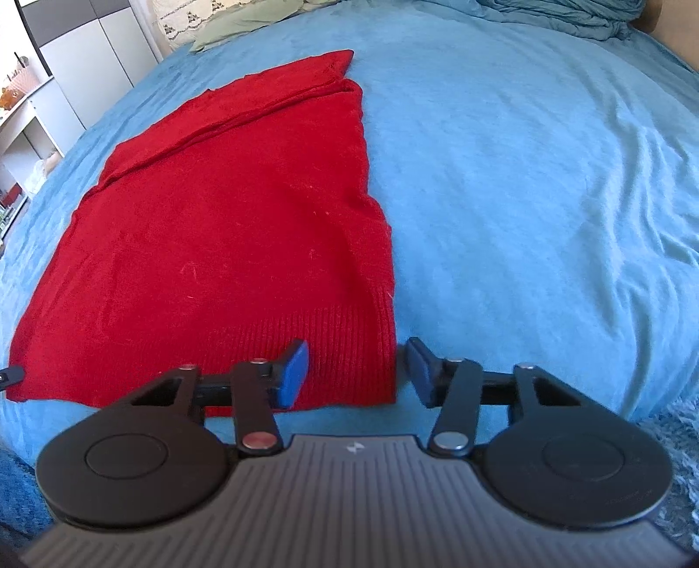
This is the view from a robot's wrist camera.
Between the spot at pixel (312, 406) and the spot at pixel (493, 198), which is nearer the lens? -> The spot at pixel (312, 406).
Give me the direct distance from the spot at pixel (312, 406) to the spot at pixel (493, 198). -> 15.0 cm.
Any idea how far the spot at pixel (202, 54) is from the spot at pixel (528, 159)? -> 122.0 cm.
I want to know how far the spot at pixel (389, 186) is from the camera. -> 20.4 cm.
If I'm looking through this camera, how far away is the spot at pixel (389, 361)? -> 12.7 cm.
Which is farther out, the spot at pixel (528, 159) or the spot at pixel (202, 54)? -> The spot at pixel (202, 54).
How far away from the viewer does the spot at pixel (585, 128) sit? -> 20.8 cm.
